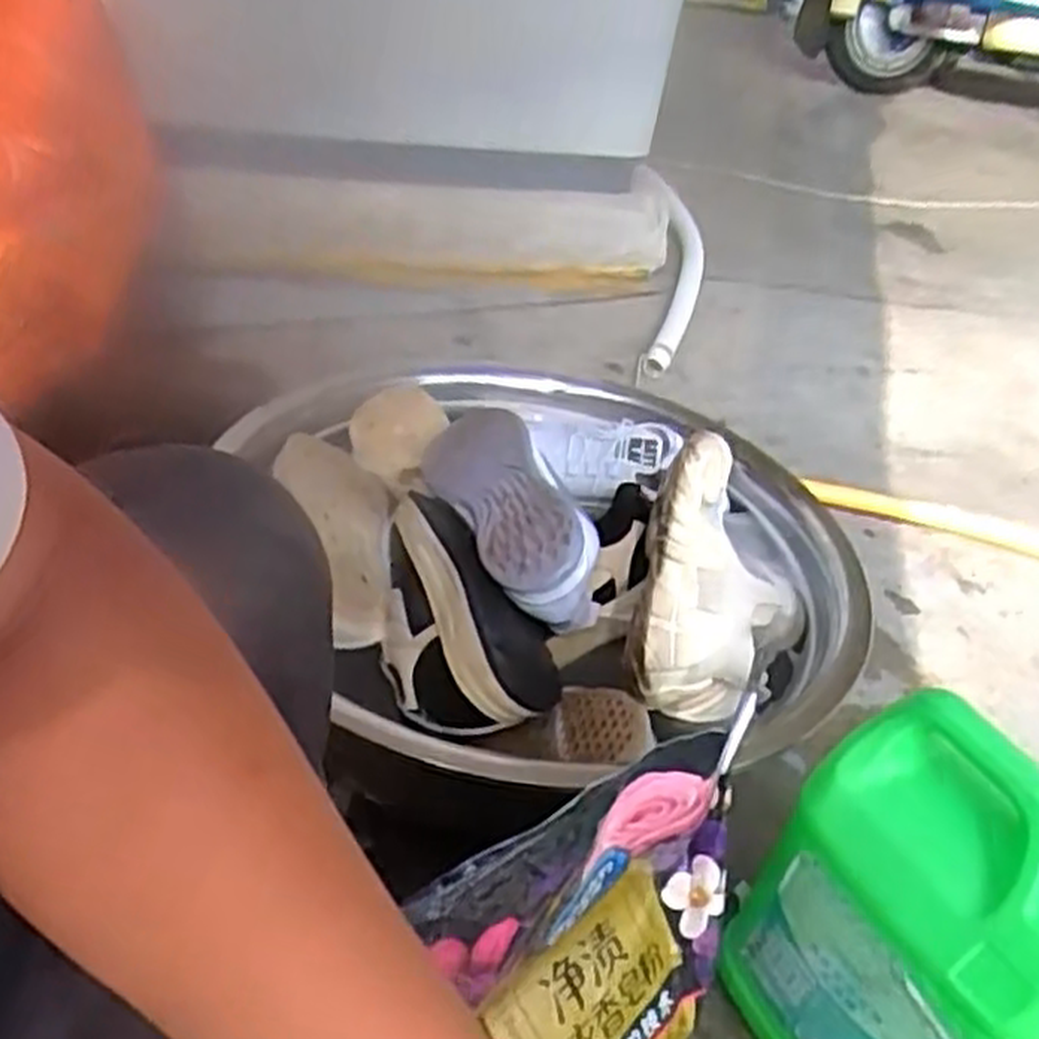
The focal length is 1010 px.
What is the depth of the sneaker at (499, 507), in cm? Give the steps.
Opposite edges: (451, 422), (594, 617)
Physical size across the line of sight ~ 20.1 cm
Size in pixels = sqrt((594 - 451)**2 + (617 - 422)**2) = 242 px
Distance from the camera = focal length * physical size / size in pixels = 1010 * 20.1 / 242 = 83.9 cm
